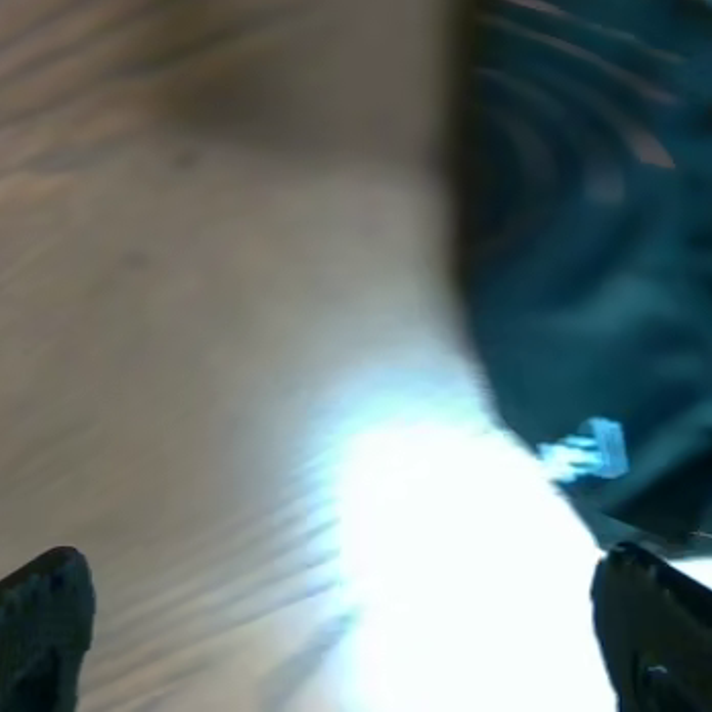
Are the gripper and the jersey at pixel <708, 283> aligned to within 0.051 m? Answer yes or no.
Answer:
No.
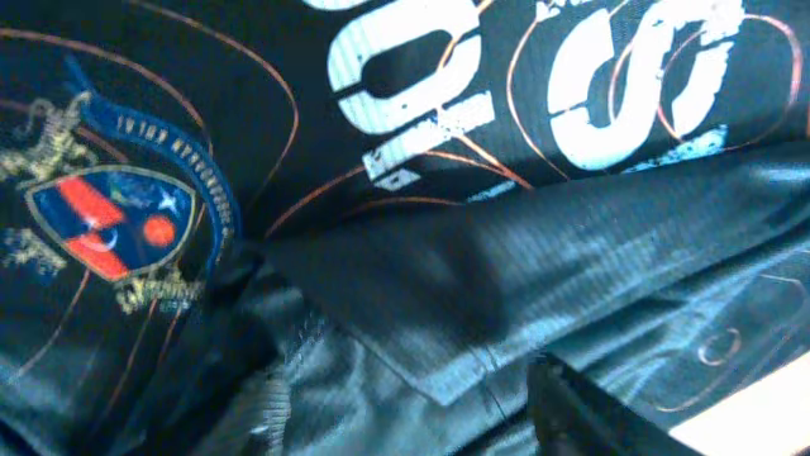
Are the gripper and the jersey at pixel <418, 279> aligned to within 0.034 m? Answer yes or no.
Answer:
Yes.
